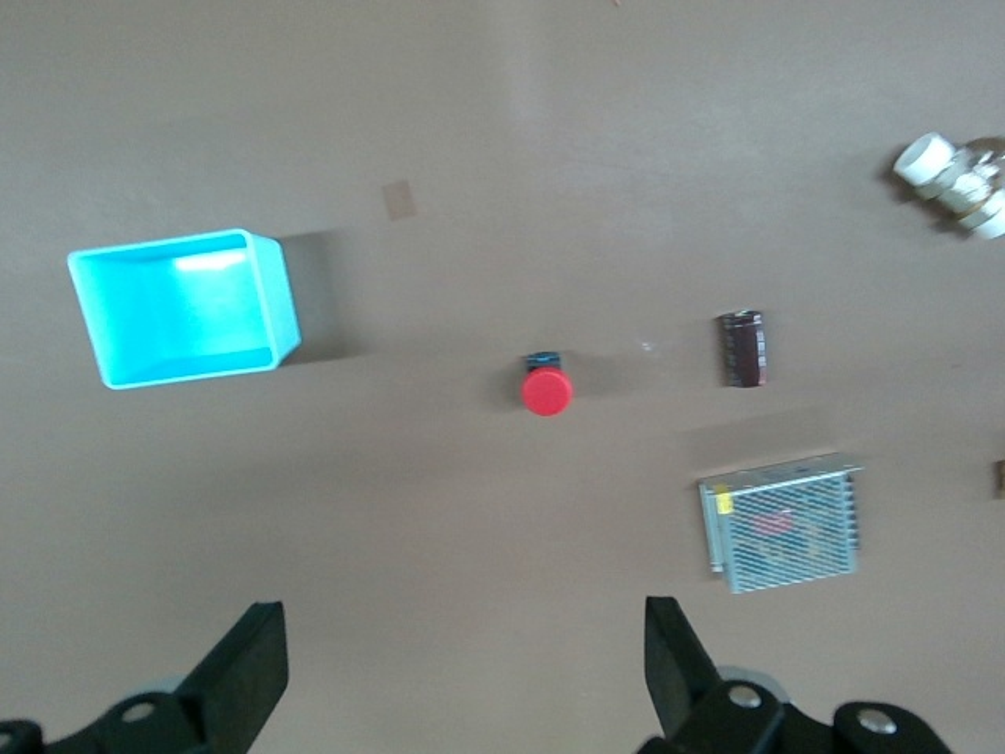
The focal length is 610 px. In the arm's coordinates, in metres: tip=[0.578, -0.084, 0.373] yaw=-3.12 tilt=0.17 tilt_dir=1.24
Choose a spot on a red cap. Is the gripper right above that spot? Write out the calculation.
Red cap: pixel (545, 385)
Where the gripper would land: (520, 347)
Error right in the image ~ 0.022 m
Error up in the image ~ -0.016 m
Image right, in the arm's axes = (cos(yaw), sin(yaw)) = (cos(-3.12), sin(-3.12)) = (-1.000, -0.022)
Image up, in the arm's axes = (-sin(yaw), cos(yaw)) = (0.022, -1.000)
Move = error right * image right + error up * image up = 0.022 * (-1.000, -0.022) + (-0.016) * (0.022, -1.000) = (-0.022, 0.016) m
Target = tip + move = (0.578, -0.084) + (-0.022, 0.016) = (0.556, -0.068) m
Distance to move = sqrt((-0.022)**2 + 0.016**2) = 0.027 m
Lined up (within 0.02 m)? 0.027 >= 0.02, so no
